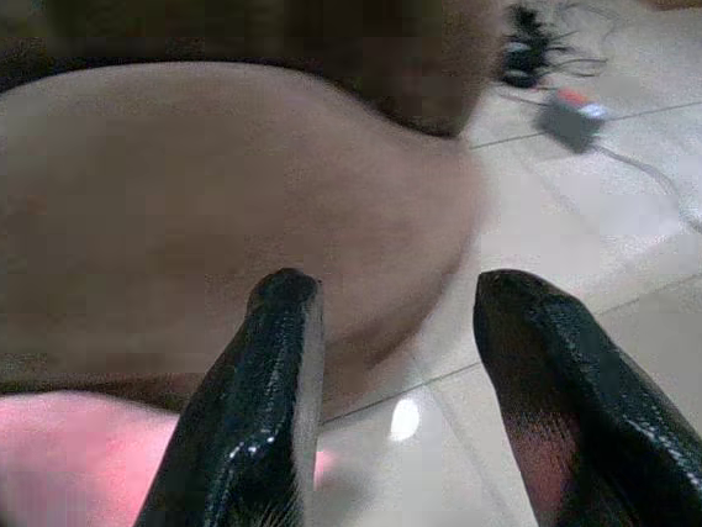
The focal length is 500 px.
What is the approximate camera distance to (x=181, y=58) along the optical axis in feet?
2.552

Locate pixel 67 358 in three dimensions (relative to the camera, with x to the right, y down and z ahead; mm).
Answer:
(-247, 82, 439)

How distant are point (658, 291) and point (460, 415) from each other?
21.72 inches

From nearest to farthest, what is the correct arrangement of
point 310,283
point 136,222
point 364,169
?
point 310,283 < point 136,222 < point 364,169

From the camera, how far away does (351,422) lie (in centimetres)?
82.1

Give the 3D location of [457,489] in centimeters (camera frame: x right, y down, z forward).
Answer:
(16.3, 34.6, 76.9)

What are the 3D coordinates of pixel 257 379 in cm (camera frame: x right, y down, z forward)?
(-1.2, 1.5, 6.3)

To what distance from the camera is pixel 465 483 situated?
0.777 meters

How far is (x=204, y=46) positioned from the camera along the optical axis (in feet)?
2.543

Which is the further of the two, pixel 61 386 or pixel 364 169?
pixel 364 169

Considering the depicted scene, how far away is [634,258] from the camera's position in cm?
110.7

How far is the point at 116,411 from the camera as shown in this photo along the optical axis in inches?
17.27

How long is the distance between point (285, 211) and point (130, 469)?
27.7 centimetres

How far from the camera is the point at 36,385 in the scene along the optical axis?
438 mm

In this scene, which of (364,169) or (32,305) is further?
(364,169)

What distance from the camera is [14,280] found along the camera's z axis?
453mm

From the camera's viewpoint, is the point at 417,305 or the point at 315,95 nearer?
the point at 417,305

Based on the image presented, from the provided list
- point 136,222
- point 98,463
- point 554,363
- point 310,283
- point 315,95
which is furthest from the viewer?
point 315,95

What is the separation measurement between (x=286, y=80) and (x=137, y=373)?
498mm

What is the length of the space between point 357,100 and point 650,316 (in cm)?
74.8

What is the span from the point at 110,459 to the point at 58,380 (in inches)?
3.37

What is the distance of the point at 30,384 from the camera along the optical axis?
437 mm

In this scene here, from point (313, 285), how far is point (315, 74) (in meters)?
0.760
